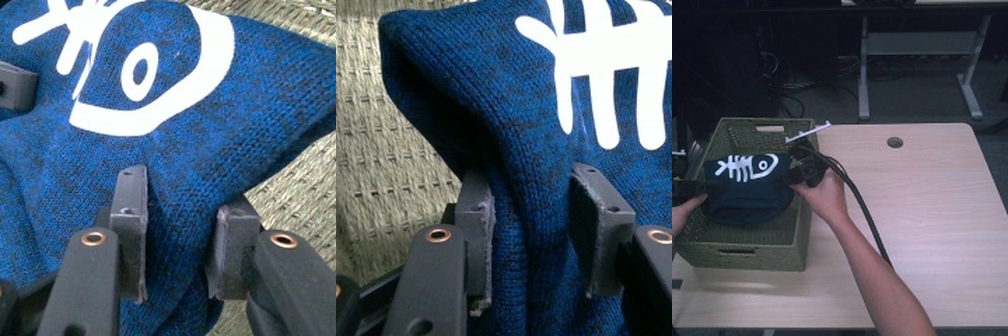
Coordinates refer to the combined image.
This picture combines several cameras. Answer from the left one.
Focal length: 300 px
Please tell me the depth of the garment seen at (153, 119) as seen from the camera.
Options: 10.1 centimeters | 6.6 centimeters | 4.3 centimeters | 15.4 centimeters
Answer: 10.1 centimeters
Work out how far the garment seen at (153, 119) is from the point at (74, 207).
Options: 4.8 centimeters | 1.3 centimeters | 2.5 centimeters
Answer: 4.8 centimeters
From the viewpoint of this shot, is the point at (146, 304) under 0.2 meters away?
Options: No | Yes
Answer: Yes
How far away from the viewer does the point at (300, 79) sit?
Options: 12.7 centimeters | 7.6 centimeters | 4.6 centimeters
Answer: 7.6 centimeters
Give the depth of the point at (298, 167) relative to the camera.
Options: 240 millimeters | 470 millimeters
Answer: 240 millimeters
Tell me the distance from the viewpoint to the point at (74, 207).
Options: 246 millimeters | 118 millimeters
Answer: 118 millimeters
